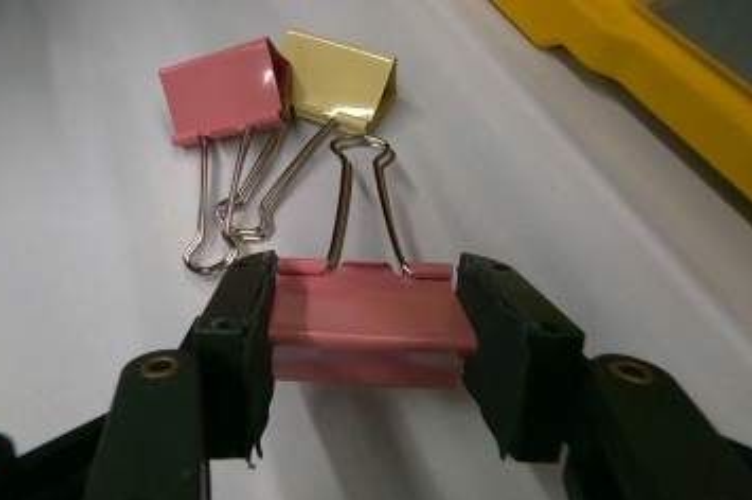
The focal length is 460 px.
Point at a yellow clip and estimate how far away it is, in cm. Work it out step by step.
Position in the image: (346, 77)
Edges: (293, 73), (393, 101)
Size in the image = √((393 - 293)² + (101 - 73)²) = 104 px
Real size ≈ 3.7 cm
Distance = focal length · real size / size in the image = 460 · 3.7 / 104 = 16.4 cm
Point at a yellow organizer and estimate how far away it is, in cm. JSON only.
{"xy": [712, 104], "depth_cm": 12.6}
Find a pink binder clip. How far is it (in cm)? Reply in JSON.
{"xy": [369, 327], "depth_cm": 7.9}
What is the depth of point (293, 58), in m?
0.156
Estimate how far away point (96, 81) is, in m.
0.187
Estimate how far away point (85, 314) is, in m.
0.138
